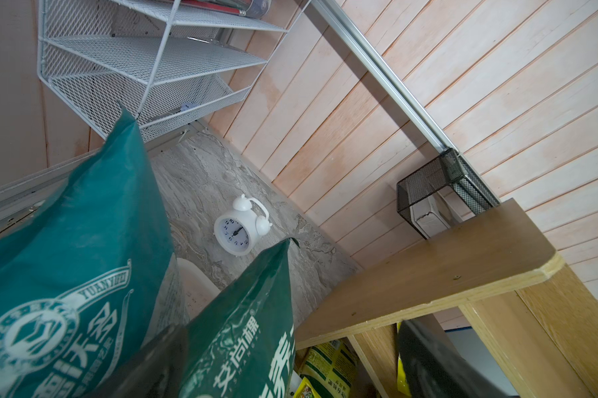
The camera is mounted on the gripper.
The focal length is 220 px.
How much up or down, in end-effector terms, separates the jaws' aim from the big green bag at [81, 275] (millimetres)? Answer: 13 mm up
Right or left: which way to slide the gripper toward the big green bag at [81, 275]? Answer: left
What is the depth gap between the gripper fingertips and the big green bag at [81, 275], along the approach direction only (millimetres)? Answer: 16 mm
